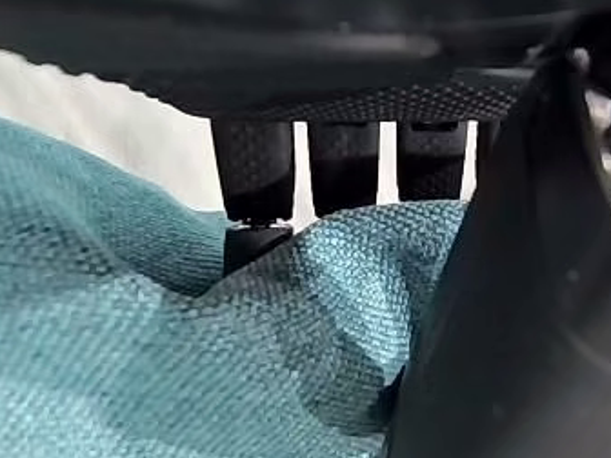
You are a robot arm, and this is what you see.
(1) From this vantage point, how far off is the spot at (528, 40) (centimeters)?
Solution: Looks like 6.2 centimeters.
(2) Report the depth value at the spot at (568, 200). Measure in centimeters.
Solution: Close to 5.0 centimeters.
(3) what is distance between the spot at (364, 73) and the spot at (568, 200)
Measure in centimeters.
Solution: 2.9 centimeters or so.
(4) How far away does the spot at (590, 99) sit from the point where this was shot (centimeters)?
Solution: 6.1 centimeters from the camera.
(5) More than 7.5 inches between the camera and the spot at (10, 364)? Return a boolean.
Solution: False
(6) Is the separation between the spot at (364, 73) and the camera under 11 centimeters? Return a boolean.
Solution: True
